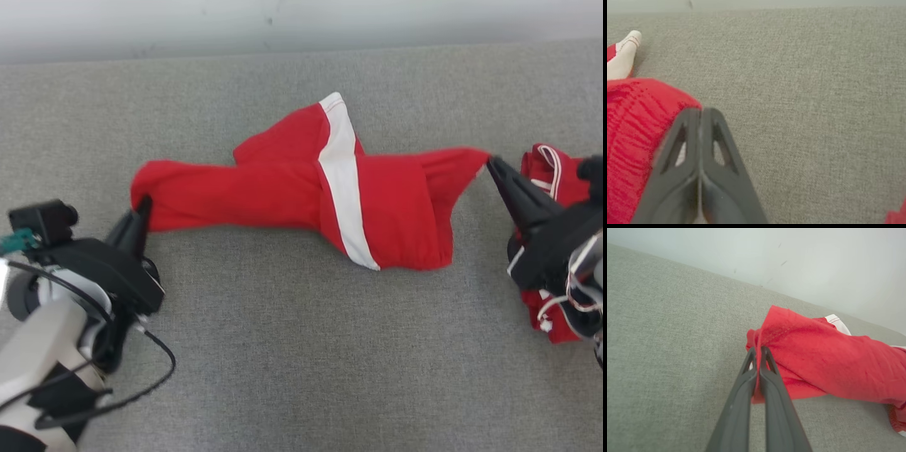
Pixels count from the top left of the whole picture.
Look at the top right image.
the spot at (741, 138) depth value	19.7 cm
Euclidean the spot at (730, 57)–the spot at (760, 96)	4.7 cm
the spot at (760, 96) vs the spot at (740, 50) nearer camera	The spot at (760, 96)
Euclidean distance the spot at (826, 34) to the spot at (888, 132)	9.5 cm
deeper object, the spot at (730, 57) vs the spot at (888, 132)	The spot at (730, 57)
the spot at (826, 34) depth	25.7 cm
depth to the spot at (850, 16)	27.5 cm
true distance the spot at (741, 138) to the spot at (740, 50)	8.2 cm
